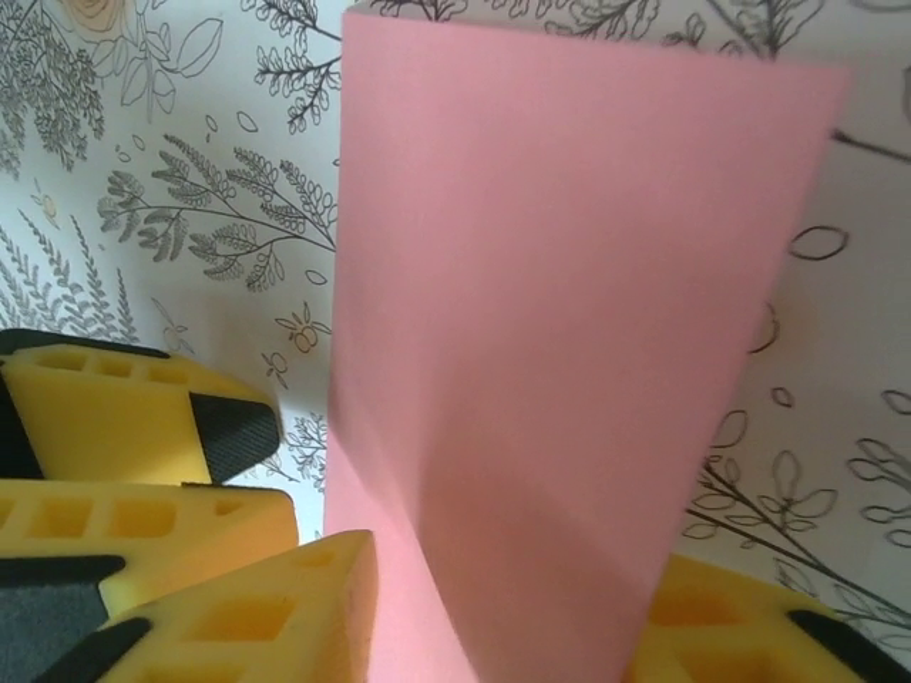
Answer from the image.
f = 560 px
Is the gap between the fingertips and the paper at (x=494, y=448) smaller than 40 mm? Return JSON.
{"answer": true}
